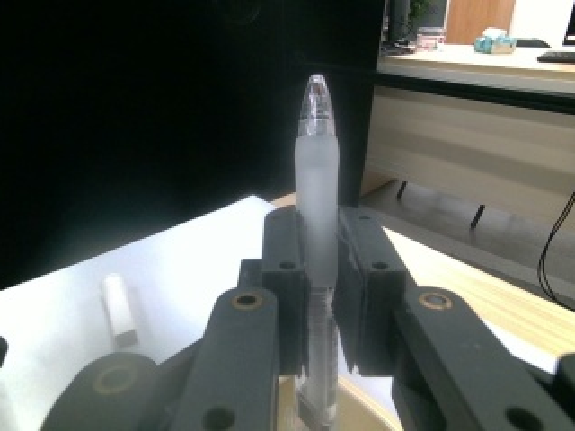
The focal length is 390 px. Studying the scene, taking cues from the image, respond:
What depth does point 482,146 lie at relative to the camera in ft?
4.598

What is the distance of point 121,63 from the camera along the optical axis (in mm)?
718

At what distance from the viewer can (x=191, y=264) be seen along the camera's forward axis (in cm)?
46.9

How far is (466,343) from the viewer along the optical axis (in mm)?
58

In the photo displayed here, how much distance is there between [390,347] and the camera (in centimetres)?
7.4

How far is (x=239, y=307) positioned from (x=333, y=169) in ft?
0.131

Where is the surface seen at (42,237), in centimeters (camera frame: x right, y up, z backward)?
(-46.2, -4.2, -72.4)

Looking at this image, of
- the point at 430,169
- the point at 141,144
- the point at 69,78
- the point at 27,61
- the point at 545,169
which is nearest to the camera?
the point at 27,61

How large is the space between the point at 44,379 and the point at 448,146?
4.855 ft

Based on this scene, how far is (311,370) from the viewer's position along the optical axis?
0.306 feet

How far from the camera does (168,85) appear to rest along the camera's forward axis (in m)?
0.790

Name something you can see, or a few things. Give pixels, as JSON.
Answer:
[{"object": "clear pen", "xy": [317, 180]}]

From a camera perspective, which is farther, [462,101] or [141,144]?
[462,101]

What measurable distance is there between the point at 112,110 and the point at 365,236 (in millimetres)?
764

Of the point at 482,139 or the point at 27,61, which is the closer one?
the point at 27,61

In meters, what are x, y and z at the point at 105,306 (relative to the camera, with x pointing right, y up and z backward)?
(-0.192, -0.096, -0.407)

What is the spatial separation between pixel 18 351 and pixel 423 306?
413 mm

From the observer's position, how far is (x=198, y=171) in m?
0.902
